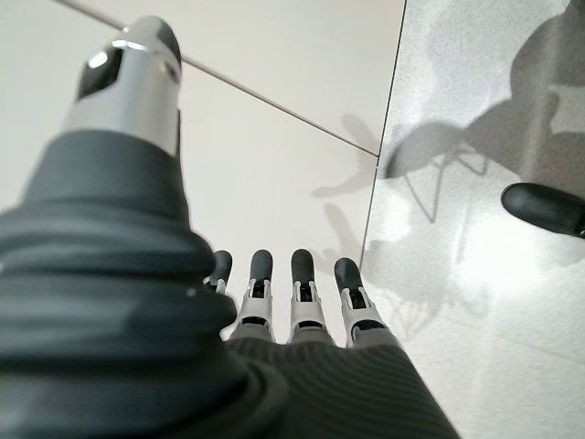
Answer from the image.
From the camera's point of view, is point x=404, y=100 more than 10 inches away?
Yes
How far is it from point x=410, y=246 over to point x=518, y=86?
13.7 inches
Please give distance of point x=379, y=144 from point x=494, y=48.
10.3 inches
Tell me the distance between point x=431, y=114 and point x=349, y=90.
11.0 inches
Which of point x=410, y=246 and point x=349, y=90 is the camera farther from?
Point x=410, y=246
Is point x=494, y=48 at less than 12 inches from the camera?
No
